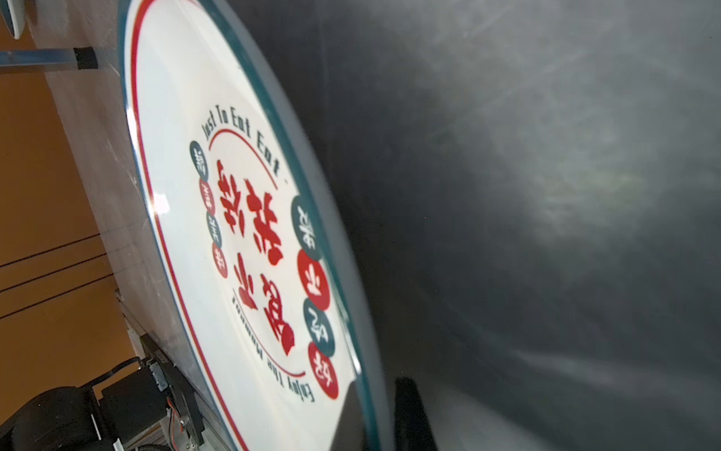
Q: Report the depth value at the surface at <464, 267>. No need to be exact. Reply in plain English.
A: The z-distance from the camera to the surface at <464, 267> is 9 centimetres.
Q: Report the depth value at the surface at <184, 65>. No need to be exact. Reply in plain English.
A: The z-distance from the camera to the surface at <184, 65> is 14 centimetres.
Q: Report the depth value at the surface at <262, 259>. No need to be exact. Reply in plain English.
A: The z-distance from the camera to the surface at <262, 259> is 15 centimetres.
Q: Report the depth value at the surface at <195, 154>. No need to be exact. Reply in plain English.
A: The z-distance from the camera to the surface at <195, 154> is 17 centimetres.
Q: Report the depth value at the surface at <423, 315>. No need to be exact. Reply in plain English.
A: The z-distance from the camera to the surface at <423, 315> is 11 centimetres.
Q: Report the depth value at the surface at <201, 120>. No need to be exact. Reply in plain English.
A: The z-distance from the camera to the surface at <201, 120> is 15 centimetres.
